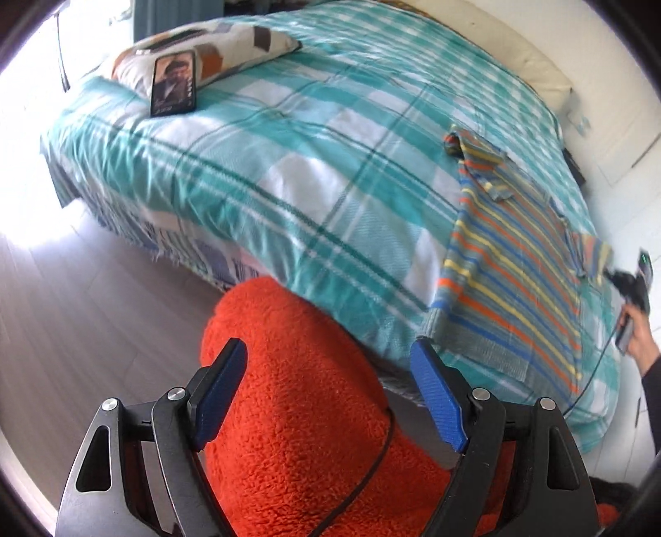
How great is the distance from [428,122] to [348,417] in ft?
1.65

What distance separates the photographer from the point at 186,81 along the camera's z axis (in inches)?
10.72

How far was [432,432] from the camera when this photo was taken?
62.0 cm

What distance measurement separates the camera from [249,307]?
10.04 inches

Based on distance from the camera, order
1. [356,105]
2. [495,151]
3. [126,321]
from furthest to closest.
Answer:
[126,321]
[495,151]
[356,105]

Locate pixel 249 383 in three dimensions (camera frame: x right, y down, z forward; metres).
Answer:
(-0.062, 0.087, 0.184)

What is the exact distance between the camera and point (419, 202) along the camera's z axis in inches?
11.47

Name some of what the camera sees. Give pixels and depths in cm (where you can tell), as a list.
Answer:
- phone (174, 83): 26.3 cm
- teal plaid bed cover (314, 174): 25.0 cm
- patterned pillow (207, 50)
- red fleece-covered leg (306, 405): 17.2 cm
- small striped shirt (517, 256): 30.7 cm

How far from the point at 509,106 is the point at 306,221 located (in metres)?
1.36

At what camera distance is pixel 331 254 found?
0.23 meters

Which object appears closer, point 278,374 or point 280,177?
point 278,374

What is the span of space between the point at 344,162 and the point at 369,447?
0.29 meters

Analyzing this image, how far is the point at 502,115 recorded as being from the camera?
711 mm

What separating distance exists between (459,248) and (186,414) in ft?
0.98

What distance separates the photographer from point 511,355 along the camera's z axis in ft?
0.76

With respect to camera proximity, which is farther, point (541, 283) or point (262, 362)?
point (541, 283)

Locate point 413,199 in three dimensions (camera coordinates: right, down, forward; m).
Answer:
(0.105, -0.092, 0.290)

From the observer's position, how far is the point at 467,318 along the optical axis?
23.5cm
